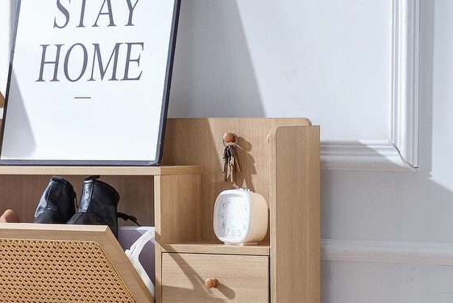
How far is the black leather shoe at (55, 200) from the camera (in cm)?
561.1
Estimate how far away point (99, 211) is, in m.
5.499
